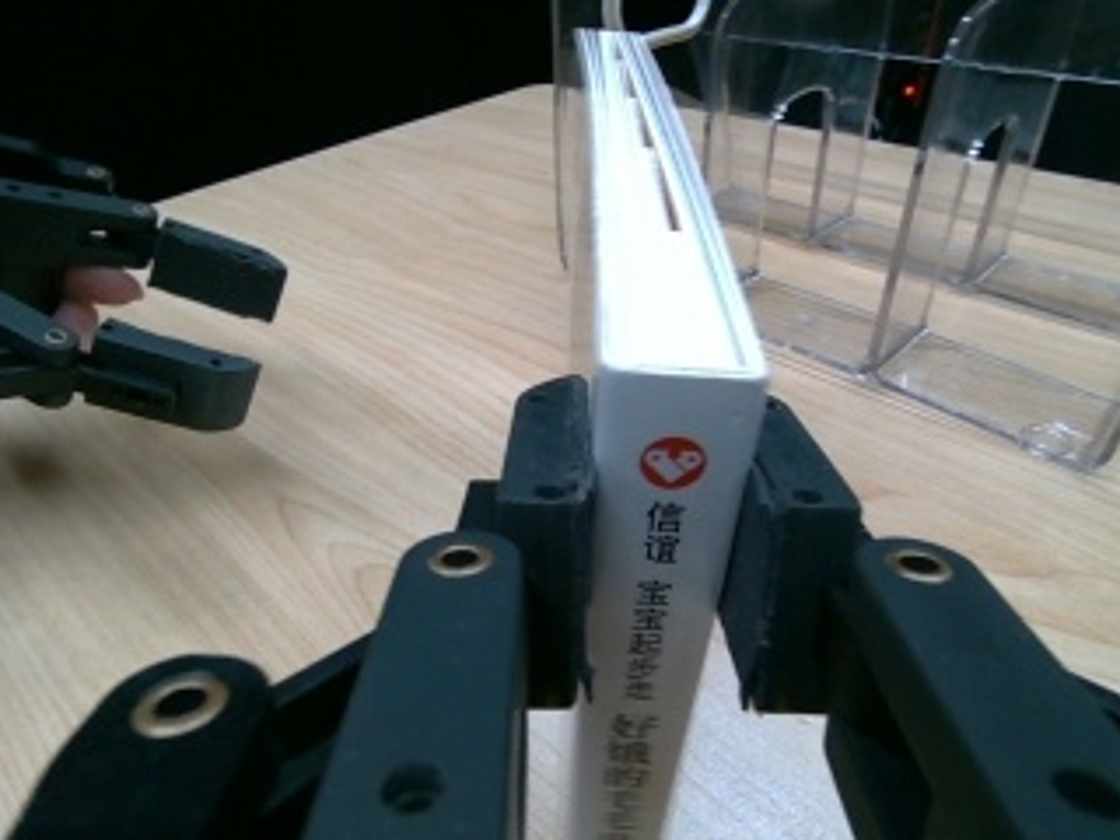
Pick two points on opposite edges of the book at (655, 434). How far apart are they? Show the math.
Real size: about 1.7 cm
Edges: (594, 434), (759, 434)
Apparent size = 759 - 594 = 165 px
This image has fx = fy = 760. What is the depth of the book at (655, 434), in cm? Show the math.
Distance from the camera = focal length * real size / apparent size = 760 * 1.7 / 165 = 7.8 cm
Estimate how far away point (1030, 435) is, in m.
0.255
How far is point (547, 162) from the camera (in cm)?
51.5
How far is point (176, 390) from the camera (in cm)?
20.5
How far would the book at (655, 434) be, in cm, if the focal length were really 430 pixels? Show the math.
Distance from the camera = focal length * real size / apparent size = 430 * 1.7 / 165 = 4.4 cm
